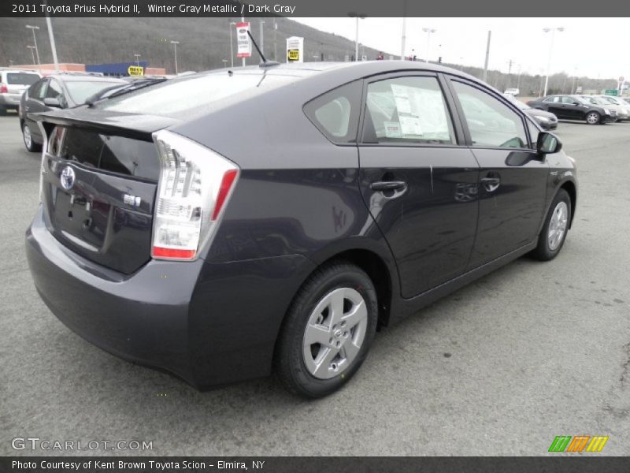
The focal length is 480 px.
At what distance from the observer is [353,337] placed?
7.96 feet

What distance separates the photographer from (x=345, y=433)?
2.13 meters

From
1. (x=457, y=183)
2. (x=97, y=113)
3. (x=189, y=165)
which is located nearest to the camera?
(x=189, y=165)

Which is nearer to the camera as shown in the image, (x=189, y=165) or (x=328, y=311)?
(x=189, y=165)

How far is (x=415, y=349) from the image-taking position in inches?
112

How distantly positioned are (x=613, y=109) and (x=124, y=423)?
3308cm

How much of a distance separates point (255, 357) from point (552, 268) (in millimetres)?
3199

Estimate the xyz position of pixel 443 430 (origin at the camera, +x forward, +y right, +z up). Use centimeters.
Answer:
(215, 57, -86)

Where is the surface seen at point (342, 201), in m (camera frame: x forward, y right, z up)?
(2.14, 0.12, 0.16)

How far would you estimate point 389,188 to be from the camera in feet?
7.75

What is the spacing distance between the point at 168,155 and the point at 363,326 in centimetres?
128

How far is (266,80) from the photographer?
238 centimetres

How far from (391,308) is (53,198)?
5.93 ft

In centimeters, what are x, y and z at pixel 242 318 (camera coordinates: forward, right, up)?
(190, -29, -32)

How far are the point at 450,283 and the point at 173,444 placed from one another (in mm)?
1821

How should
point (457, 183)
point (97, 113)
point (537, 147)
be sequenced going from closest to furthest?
1. point (97, 113)
2. point (457, 183)
3. point (537, 147)

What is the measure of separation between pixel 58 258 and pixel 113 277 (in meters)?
0.43

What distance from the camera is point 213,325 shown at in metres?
1.84

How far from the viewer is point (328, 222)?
6.84 ft

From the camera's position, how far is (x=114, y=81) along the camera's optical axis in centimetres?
973

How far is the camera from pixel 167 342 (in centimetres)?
181

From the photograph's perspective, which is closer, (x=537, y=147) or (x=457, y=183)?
(x=457, y=183)

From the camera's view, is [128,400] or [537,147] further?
[537,147]
